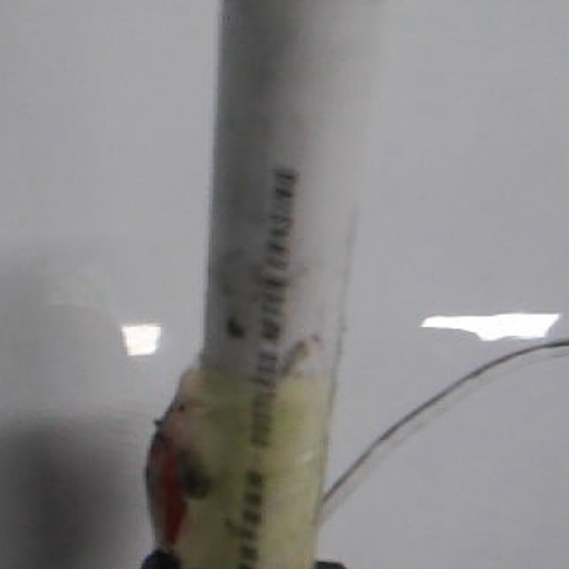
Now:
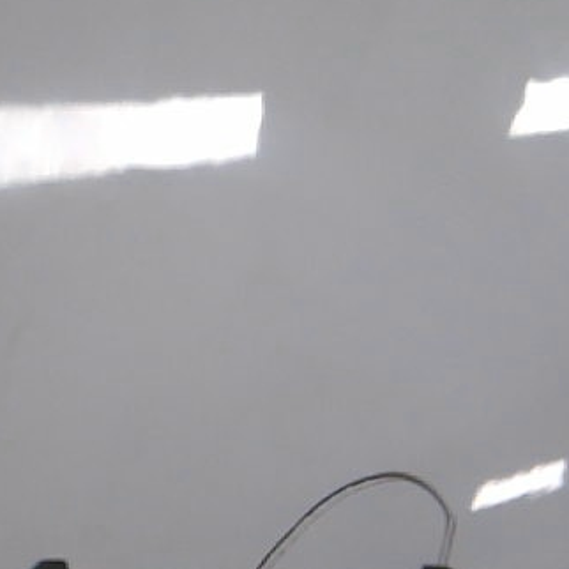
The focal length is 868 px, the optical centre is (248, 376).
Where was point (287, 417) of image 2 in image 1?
[523, 205]
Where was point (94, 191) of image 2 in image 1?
out of view
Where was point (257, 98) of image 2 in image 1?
out of view
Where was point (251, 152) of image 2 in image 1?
out of view
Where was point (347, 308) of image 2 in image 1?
out of view
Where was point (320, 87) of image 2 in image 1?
out of view
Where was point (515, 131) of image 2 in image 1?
out of view
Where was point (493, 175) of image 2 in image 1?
out of view
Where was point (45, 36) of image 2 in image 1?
out of view
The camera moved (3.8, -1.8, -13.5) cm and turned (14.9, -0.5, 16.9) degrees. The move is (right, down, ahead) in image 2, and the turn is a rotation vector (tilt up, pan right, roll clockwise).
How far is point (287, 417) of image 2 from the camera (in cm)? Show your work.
Match in image 1: (523, 205)
Lens distortion: small
Without the rotation = (523, 205) rotated by (-14.9, 0.5, -16.9) degrees = (496, 358)
Shift in x = 496 - 287 = 209 px
Pixels from centre = 496 - 248 = 248 px
Depth = (focal length * move right - pixels from centre * move ahead) / shift = (868 * 3.8 - 248 * (-13.5)) / 209 = (3298.4 - (-3348)) / 209 = 6646.4 / 209 = 31.8 cm
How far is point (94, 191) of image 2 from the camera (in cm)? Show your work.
Match in image 1: out of view, so can't triangulate
Depth by eye: about 29.8 cm
